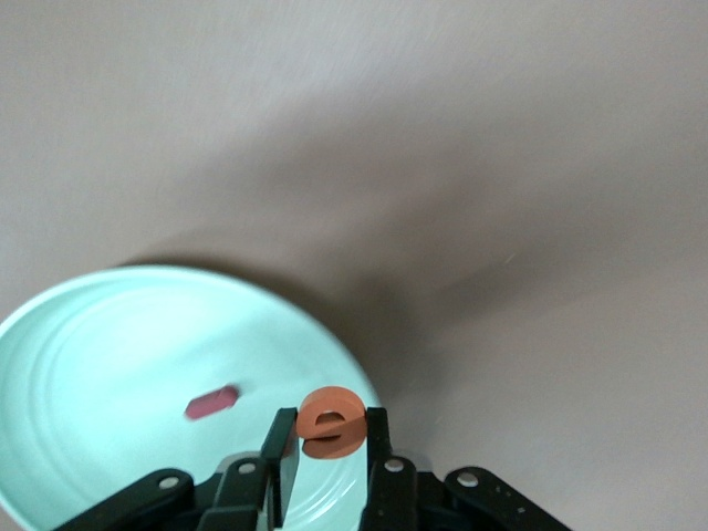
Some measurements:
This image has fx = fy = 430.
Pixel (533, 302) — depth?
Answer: about 20.8 centimetres
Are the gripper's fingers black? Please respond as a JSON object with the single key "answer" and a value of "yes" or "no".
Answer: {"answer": "yes"}
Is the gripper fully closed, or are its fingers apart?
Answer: The gripper is partly open, with its fingers apart around an orange object.
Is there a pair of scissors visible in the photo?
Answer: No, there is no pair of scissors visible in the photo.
